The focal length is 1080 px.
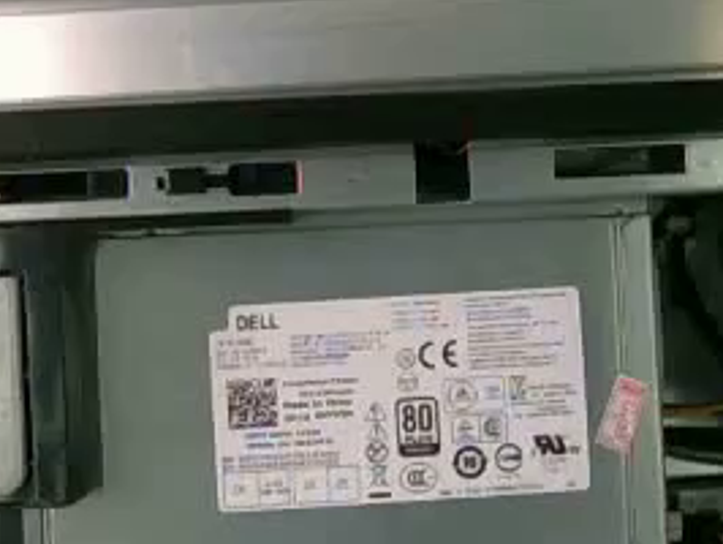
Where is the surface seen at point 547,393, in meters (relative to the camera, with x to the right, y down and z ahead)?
(0.039, 0.025, 0.223)

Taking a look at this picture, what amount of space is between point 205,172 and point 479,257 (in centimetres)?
5.9

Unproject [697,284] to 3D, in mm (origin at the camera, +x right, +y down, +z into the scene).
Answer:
(117, 4, 376)

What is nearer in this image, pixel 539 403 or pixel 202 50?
pixel 539 403

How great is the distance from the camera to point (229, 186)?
0.21 m

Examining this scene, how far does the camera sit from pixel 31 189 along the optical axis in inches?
8.38

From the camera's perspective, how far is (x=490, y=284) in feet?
0.73

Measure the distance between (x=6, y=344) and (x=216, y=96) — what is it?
188mm

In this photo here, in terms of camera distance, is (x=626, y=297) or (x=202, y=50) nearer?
(x=626, y=297)

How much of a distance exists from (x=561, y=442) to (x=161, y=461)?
0.270 ft

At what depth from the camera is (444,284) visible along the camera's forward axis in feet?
0.73

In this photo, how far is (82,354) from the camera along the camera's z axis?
0.720 ft

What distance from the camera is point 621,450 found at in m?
0.22

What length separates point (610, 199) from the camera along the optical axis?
0.22 m

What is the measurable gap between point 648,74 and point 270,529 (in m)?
0.23

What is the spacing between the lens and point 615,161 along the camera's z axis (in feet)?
0.71

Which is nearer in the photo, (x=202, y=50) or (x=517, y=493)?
(x=517, y=493)

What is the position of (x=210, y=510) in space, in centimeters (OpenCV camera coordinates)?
(-3.1, 4.9, 22.2)

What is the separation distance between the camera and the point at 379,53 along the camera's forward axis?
0.38 meters

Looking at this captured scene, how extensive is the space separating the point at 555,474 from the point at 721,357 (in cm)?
17.4

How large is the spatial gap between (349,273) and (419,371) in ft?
0.08
